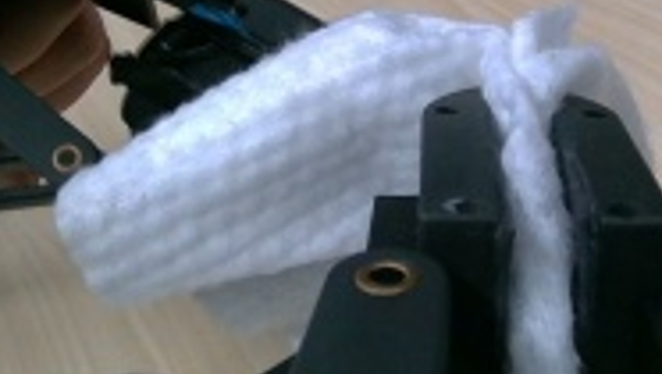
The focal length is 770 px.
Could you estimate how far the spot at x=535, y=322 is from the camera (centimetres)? Around 8.2 cm
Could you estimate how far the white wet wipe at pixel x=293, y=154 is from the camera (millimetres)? Around 121 mm
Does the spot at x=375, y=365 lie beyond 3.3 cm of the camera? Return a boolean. True
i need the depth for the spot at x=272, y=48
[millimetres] Around 156 mm
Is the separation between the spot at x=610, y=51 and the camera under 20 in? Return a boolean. True
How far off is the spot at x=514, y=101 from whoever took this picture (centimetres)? Around 10.5 cm
